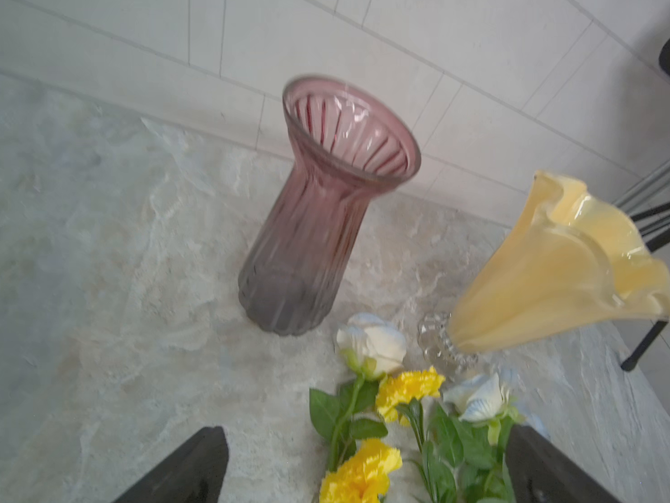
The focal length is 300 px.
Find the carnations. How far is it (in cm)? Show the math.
Pixel: (359, 477)
Opposite edges: (335, 472), (382, 496)
Apparent size = √((382 − 335)² + (496 − 472)²) = 53 px
Real size ≈ 4.2 cm
Depth = focal length × real size / apparent size = 300 × 4.2 / 53 = 23.8 cm
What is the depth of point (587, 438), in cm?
42.3
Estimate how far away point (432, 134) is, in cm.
52.4
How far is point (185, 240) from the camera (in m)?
0.338
